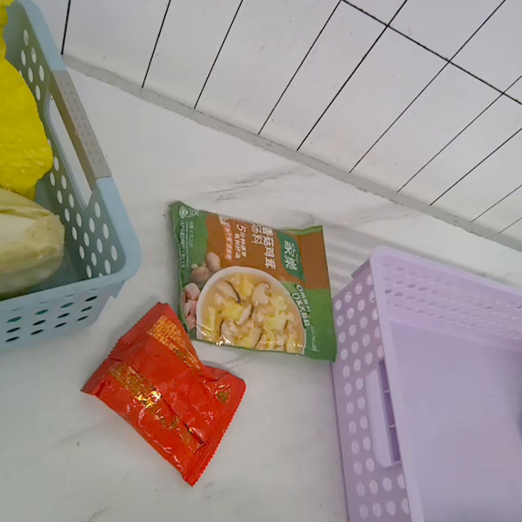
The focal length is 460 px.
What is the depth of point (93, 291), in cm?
26.5
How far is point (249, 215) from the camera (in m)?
0.440
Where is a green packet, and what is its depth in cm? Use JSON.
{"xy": [251, 270], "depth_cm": 39.7}
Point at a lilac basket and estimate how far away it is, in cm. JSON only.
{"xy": [459, 352], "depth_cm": 48.9}
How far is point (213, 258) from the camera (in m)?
0.387
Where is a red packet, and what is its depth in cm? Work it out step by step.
Location: (178, 397)
Edges: (118, 342), (223, 433)
Span in pixels = sqrt((223 - 118)^2 + (433 - 342)^2) = 139 px
Actual span: about 9.7 cm
Distance = focal length * actual span / span in pixels = 460 * 9.7 / 139 = 32.1 cm
